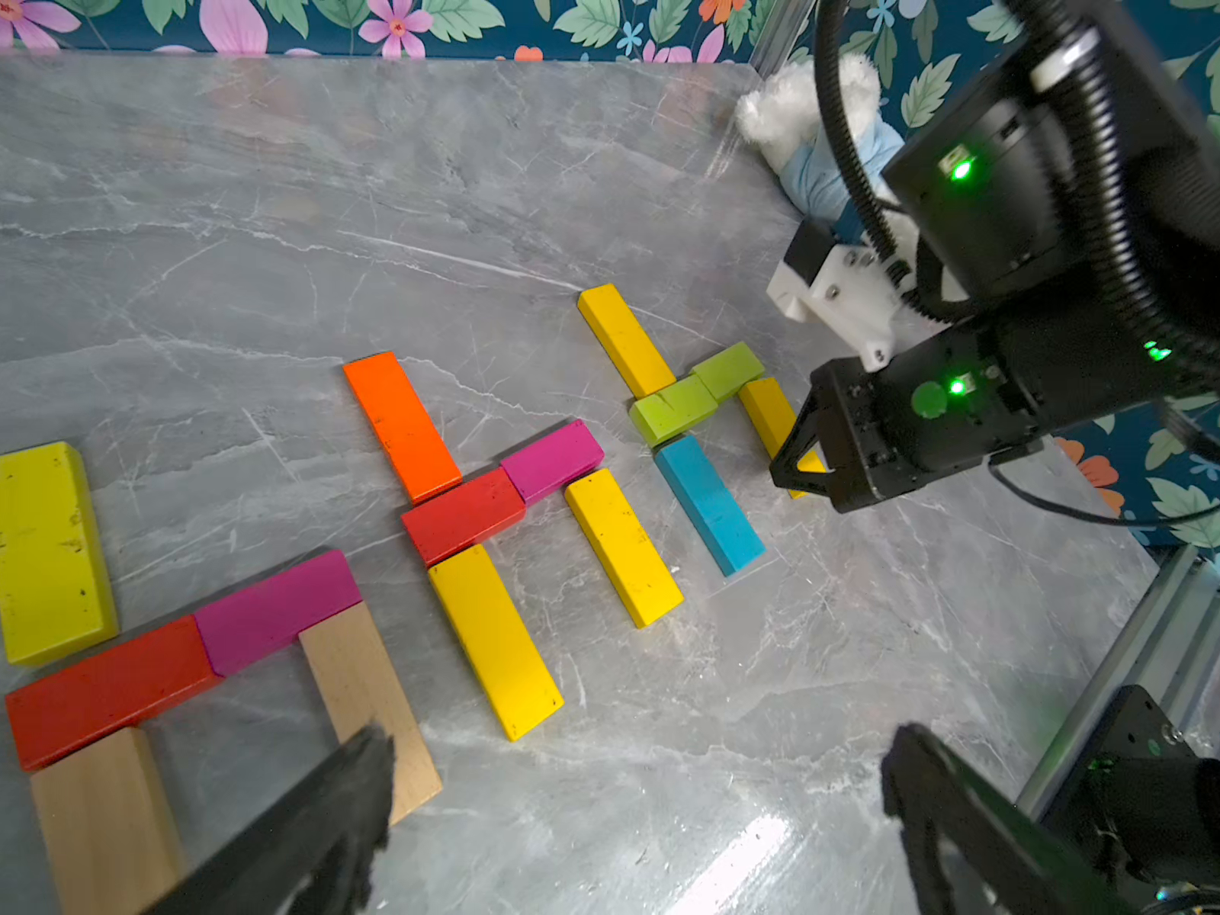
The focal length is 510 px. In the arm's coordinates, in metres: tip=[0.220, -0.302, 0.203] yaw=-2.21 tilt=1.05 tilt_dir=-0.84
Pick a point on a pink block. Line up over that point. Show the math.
Pink block: pixel (257, 621)
Spot straight below the gripper: (521, 778)
Error right in the picture ≈ -0.127 m
Error up in the picture ≈ 0.057 m
Picture right, in the arm's axes = (cos(yaw), sin(yaw)) = (cos(-2.21), sin(-2.21)) = (-0.597, -0.803)
Picture up, in the arm's axes = (-sin(yaw), cos(yaw)) = (0.803, -0.597)
Move = error right × picture right + error up × picture up = -0.127 × (-0.597, -0.803) + 0.057 × (0.803, -0.597) = (0.122, 0.068) m
Target = tip + move = (0.220, -0.302) + (0.122, 0.068) = (0.342, -0.234) m
Distance to move = √(0.122² + 0.068²) = 0.140 m
Lined up before moving (within 0.02 m)? 0.140 ≥ 0.02, so no
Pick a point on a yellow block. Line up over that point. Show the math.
Yellow block: pixel (475, 598)
Spot straight below the gripper: (521, 778)
Error right in the picture ≈ -0.035 m
Error up in the picture ≈ 0.075 m
Picture right, in the arm's axes = (cos(yaw), sin(yaw)) = (cos(-2.21), sin(-2.21)) = (-0.597, -0.803)
Picture up, in the arm's axes = (-sin(yaw), cos(yaw)) = (0.803, -0.597)
Move = error right × picture right + error up × picture up = -0.035 × (-0.597, -0.803) + 0.075 × (0.803, -0.597) = (0.081, -0.017) m
Target = tip + move = (0.220, -0.302) + (0.081, -0.017) = (0.301, -0.319) m
Distance to move = √(0.081² + (-0.017)²) = 0.083 m
Lined up before moving (within 0.02 m)? 0.083 ≥ 0.02, so no
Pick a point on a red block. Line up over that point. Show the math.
Red block: pixel (150, 672)
Spot straight below the gripper: (521, 778)
Error right in the picture ≈ -0.157 m
Error up in the picture ≈ 0.034 m
Picture right, in the arm's axes = (cos(yaw), sin(yaw)) = (cos(-2.21), sin(-2.21)) = (-0.597, -0.803)
Picture up, in the arm's axes = (-sin(yaw), cos(yaw)) = (0.803, -0.597)
Move = error right × picture right + error up × picture up = -0.157 × (-0.597, -0.803) + 0.034 × (0.803, -0.597) = (0.121, 0.106) m
Target = tip + move = (0.220, -0.302) + (0.121, 0.106) = (0.341, -0.196) m
Distance to move = √(0.121² + 0.106²) = 0.161 m
Lined up before moving (within 0.02 m)? 0.161 ≥ 0.02, so no
